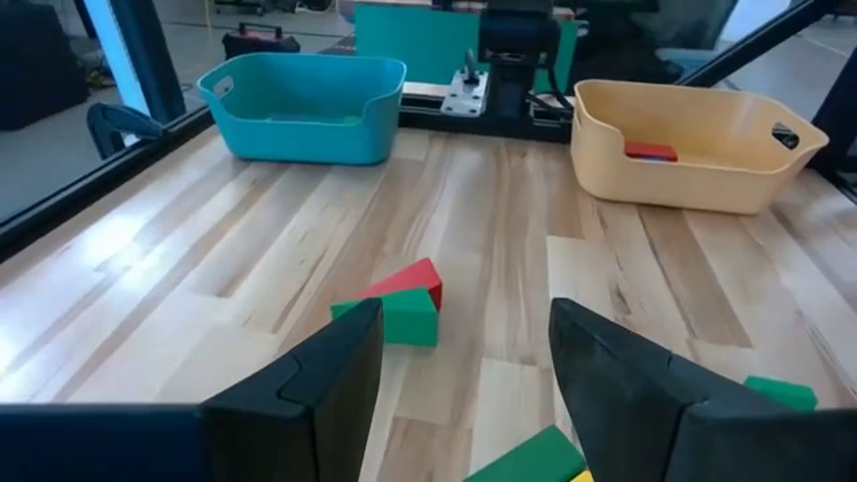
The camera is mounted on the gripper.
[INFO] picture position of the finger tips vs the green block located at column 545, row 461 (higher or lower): Higher
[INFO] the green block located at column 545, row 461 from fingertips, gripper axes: Right by 0.044 metres / down by 0.112 metres / forward by 0.062 metres
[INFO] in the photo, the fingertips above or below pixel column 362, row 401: Above
